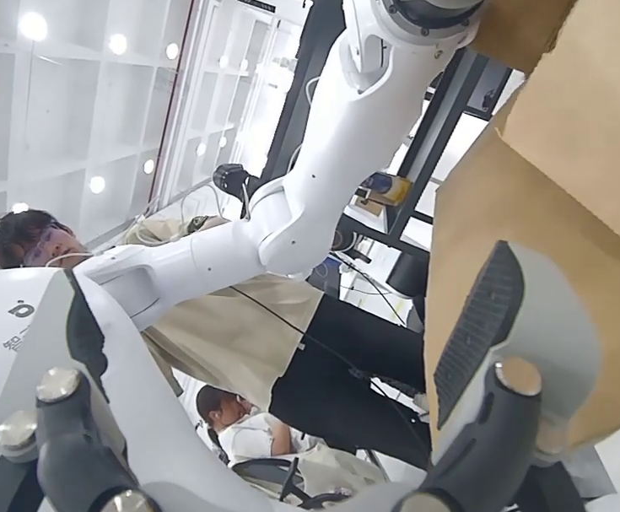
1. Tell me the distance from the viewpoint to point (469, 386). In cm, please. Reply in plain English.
Looks like 8.0cm.
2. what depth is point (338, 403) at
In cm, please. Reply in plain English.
I'd estimate 96.4cm.
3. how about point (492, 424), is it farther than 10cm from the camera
no
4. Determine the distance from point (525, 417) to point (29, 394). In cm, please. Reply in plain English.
It's about 9.4cm.
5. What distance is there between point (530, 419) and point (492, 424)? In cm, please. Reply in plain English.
I get 0.7cm.
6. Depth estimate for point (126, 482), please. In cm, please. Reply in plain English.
About 6.7cm.
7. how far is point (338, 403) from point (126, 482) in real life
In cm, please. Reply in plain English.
I'd say 95.3cm.
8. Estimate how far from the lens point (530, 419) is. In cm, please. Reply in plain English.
Somewhere near 7.1cm.
